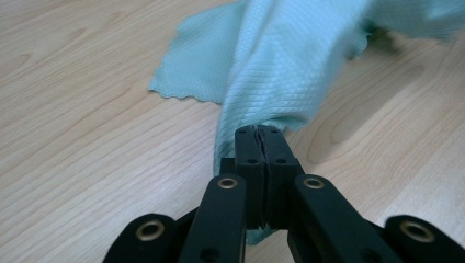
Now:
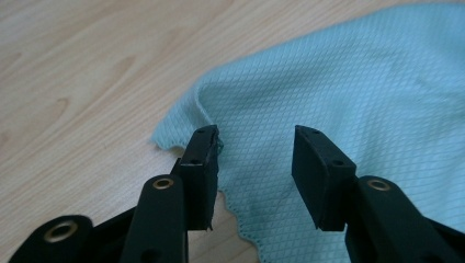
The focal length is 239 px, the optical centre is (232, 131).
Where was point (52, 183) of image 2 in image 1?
[12, 104]
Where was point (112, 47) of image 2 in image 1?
[68, 23]
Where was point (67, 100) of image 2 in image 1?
[28, 55]
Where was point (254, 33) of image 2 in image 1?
[172, 13]
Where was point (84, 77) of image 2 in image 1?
[44, 41]
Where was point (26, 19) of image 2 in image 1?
out of view
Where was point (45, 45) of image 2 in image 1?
[11, 22]
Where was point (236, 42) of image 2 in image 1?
[159, 18]
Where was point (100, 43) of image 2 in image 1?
[58, 21]
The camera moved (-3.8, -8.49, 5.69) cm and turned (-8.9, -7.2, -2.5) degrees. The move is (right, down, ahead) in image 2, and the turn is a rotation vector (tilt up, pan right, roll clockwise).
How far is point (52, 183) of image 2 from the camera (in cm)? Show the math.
Match in image 1: (12, 104)
Lens distortion: small
Without the rotation = (12, 104) rotated by (8.9, 7.2, 2.5) degrees = (58, 62)
Parallax in y = 62 - 183 = -121 px
Pixels from centre = 62 - 131 = -69 px
Depth = (focal length × move down - pixels from centre × move ahead) / parallax = (239 × (-8.49) - (-69) × 5.69) / (-121) = (-2029.11 - (-392.61)) / (-121) = -1636.5 / (-121) = 13.5 cm
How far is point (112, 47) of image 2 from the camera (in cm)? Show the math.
Match in image 1: (68, 23)
Lens distortion: small
Without the rotation = (68, 23) rotated by (8.9, 7.2, 2.5) degrees = (103, -22)
Parallax in y = -22 - 47 = -69 px
Pixels from centre = -22 - 131 = -153 px
Depth = (focal length × move down - pixels from centre × move ahead) / parallax = (239 × (-8.49) - (-153) × 5.69) / (-69) = (-2029.11 - (-870.57)) / (-69) = -1158.54 / (-69) = 16.8 cm
